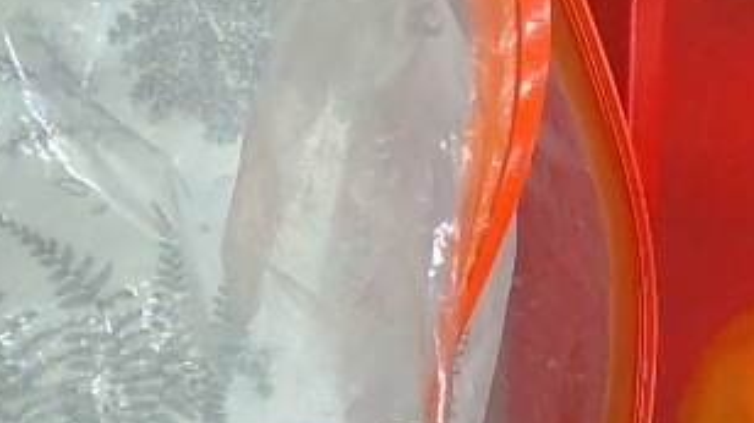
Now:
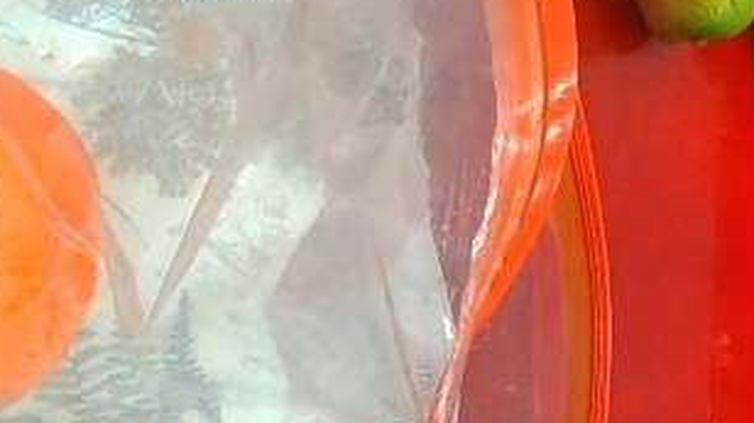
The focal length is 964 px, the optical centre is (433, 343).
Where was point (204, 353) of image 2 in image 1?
[250, 317]
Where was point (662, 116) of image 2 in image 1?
out of view
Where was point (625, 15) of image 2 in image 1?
out of view
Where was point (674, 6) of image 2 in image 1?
out of view
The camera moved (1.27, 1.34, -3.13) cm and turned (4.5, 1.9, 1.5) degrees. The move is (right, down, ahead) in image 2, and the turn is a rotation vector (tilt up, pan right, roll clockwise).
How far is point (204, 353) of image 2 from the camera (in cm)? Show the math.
Match in image 1: (250, 317)
Lens distortion: small
Without the rotation = (250, 317) rotated by (-4.5, -1.9, -1.5) degrees = (217, 398)
Shift in y = 398 − 353 = 45 px
Pixels from centre = 398 − 343 = 55 px
Depth = (focal length × move down − pixels from centre × move ahead) ÷ shift = (964 × 1.34 − 55 × (-3.13)) ÷ 45 = (1291.76 − (-172.15)) ÷ 45 = 1463.91 ÷ 45 = 32.5 cm
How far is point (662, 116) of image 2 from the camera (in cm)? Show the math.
Match in image 1: out of view, so can't triangulate
Estimated depth ≈ 43.7 cm
